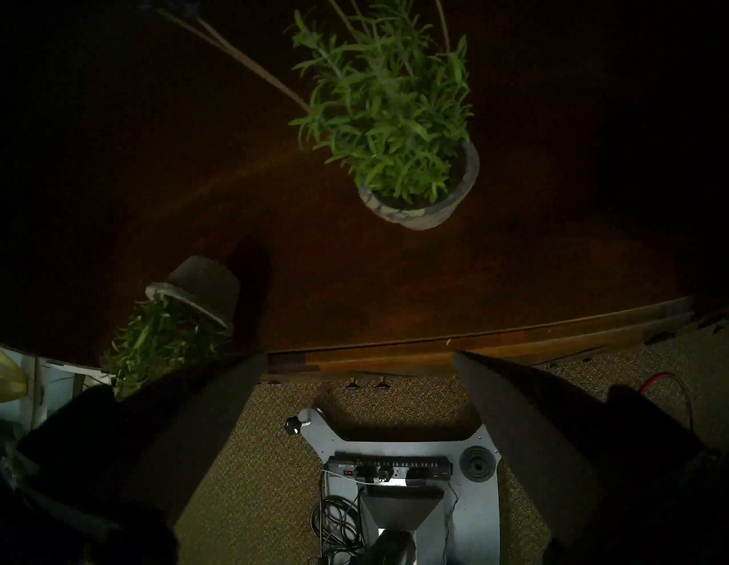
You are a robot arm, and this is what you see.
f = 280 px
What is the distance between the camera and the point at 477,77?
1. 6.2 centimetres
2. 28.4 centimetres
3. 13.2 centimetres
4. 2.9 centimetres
2.

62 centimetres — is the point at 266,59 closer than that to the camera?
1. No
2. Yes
2.

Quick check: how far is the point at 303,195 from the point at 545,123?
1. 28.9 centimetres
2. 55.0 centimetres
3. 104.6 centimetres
1.

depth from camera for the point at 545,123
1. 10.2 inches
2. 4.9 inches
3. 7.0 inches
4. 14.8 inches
1.

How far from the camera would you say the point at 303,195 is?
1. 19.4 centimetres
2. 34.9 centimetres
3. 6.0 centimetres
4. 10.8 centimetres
2.

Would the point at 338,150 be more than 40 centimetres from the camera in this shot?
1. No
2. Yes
1.

